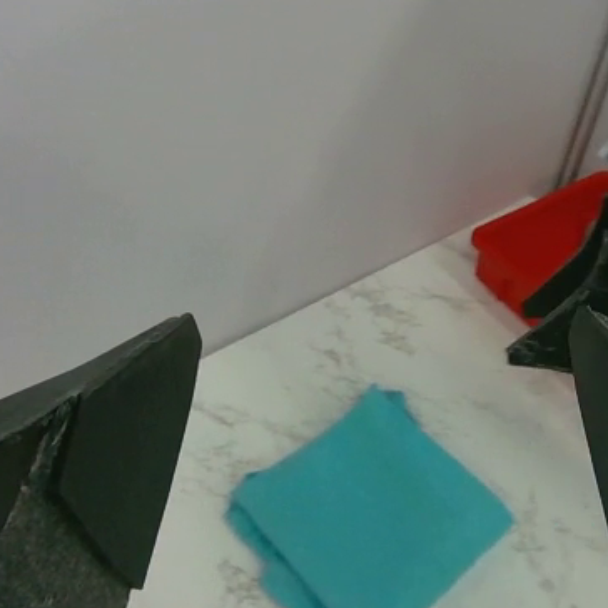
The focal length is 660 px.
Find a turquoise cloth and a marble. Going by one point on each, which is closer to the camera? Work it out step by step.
Turquoise cloth: at (368, 521), depth ≈ 61.5 cm
Marble: at (420, 329), depth ≈ 83.8 cm
Comparison: 61.5 < 83.8
Closer: turquoise cloth
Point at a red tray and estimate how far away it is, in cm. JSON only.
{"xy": [528, 244], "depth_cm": 95.2}
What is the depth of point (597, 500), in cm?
68.9
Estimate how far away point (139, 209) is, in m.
0.597
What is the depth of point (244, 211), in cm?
68.2
